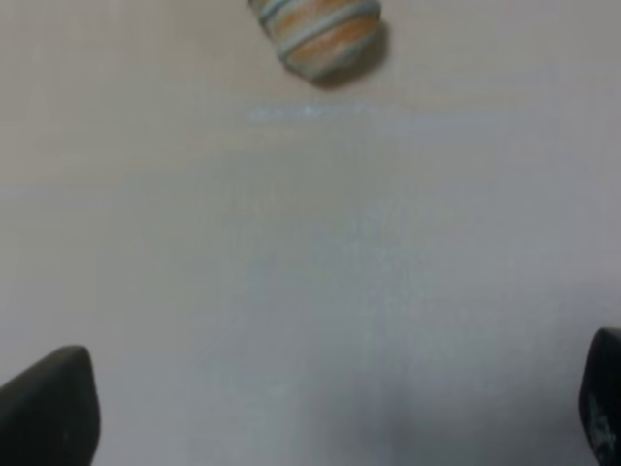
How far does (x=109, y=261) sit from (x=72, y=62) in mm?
120

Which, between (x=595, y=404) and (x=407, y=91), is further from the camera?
(x=407, y=91)

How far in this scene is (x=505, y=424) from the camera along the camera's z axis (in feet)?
1.098

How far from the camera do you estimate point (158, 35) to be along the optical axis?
35.3 centimetres

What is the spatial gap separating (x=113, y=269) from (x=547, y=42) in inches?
11.65

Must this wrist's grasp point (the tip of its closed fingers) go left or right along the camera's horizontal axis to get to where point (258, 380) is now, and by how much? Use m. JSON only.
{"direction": "left", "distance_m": 0.035}

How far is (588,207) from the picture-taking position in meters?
0.359

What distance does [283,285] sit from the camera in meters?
0.339

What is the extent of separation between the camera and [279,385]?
32.9 cm

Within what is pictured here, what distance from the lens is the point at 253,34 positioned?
35.7 cm

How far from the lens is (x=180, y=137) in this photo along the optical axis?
0.348 m

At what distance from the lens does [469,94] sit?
0.363 metres

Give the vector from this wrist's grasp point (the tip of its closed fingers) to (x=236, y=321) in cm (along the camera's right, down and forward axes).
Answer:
(-4.8, 1.8, 21.0)

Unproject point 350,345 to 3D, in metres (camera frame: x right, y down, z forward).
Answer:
(0.020, 0.062, 0.337)

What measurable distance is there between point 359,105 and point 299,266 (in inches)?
4.13

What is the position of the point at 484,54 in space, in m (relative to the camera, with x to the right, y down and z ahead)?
(0.104, -0.112, 0.366)

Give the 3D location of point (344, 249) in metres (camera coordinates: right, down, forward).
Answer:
(0.017, 0.007, 0.346)

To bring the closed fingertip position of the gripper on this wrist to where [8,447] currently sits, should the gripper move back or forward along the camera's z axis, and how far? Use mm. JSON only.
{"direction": "back", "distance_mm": 32}

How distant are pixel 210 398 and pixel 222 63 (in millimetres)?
195

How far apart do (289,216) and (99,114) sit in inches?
4.95

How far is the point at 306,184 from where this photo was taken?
0.350 m

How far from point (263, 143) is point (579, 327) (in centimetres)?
21.5

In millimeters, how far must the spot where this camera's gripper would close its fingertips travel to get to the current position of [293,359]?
213

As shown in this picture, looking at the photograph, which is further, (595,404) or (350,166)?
(350,166)
